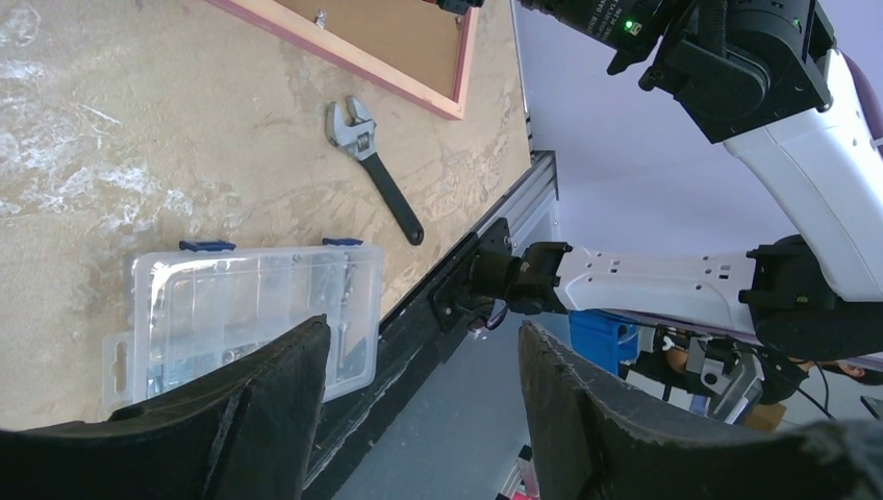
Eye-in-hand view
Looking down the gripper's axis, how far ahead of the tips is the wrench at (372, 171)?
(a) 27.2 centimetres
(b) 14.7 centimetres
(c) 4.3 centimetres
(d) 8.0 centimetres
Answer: a
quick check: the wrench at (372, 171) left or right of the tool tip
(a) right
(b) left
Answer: b
